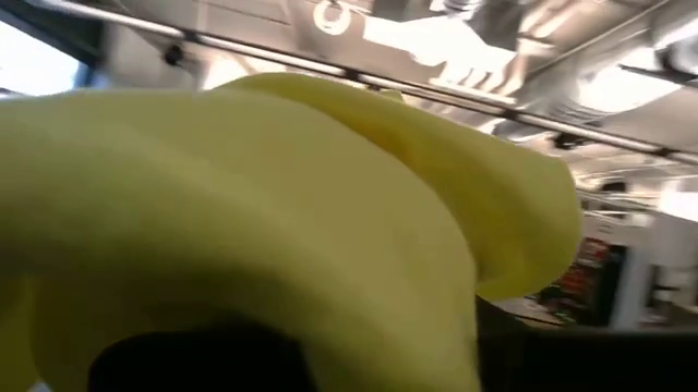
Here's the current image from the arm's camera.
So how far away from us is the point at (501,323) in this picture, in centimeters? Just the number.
5.9
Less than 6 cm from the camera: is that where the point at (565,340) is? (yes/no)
yes
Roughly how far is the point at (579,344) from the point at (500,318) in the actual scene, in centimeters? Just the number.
2.7
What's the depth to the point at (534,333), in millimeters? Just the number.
36
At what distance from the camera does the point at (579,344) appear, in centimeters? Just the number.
3.6
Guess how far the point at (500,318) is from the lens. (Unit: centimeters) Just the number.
6.2
